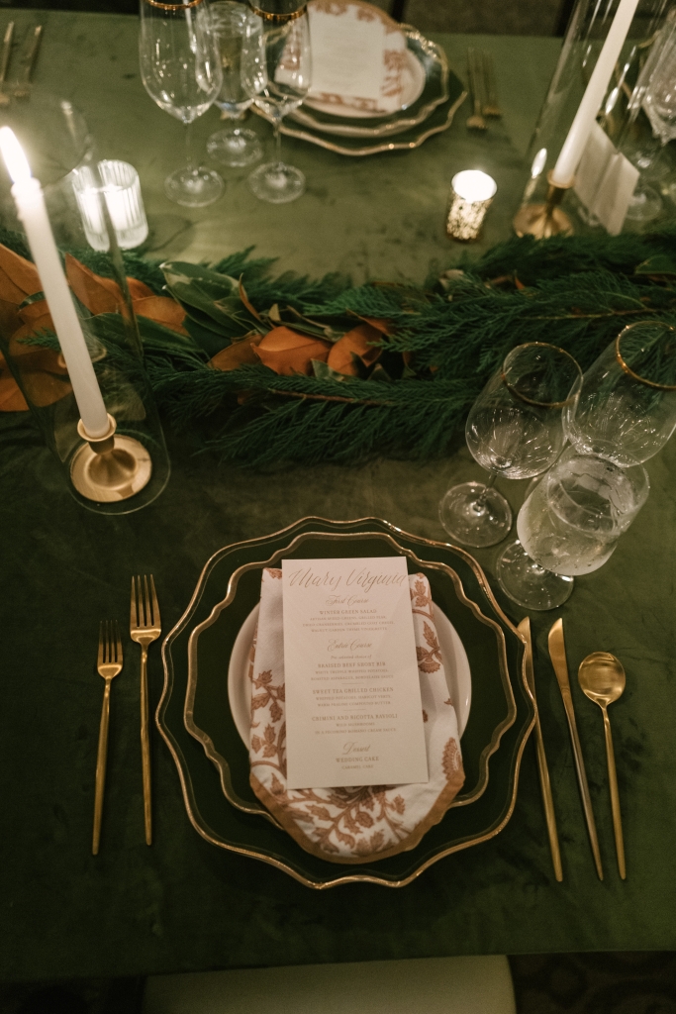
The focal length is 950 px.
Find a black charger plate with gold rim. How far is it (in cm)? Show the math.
Location: (227, 753)
Edges: (163, 694), (531, 704)
Span in the image = sqrt((531 - 163)**2 + (704 - 694)**2) = 368 px
Physical span ~ 29.6 cm
Depth = focal length * physical span / span in the image = 950 * 29.6 / 368 = 76.4 cm
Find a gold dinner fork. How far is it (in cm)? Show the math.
Location: (144, 637)
Edges: (143, 576), (146, 844)
Span in the image = sqrt((146 - 143)**2 + (844 - 576)**2) = 268 px
Physical span ~ 23.3 cm
Depth = focal length * physical span / span in the image = 950 * 23.3 / 268 = 82.6 cm
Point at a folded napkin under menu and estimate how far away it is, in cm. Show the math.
Location: (360, 805)
Edges: (279, 570), (390, 854)
Span in the image = sqrt((390 - 279)**2 + (854 - 570)**2) = 305 px
Physical span ~ 23.2 cm
Depth = focal length * physical span / span in the image = 950 * 23.2 / 305 = 72.3 cm
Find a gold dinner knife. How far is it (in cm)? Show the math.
Location: (542, 757)
Edges: (524, 617), (558, 880)
Span in the image = sqrt((558 - 524)**2 + (880 - 617)**2) = 265 px
Physical span ~ 21.5 cm
Depth = focal length * physical span / span in the image = 950 * 21.5 / 265 = 77.1 cm
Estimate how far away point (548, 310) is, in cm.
97.6
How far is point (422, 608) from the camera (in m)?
0.80
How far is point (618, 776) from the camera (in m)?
0.80
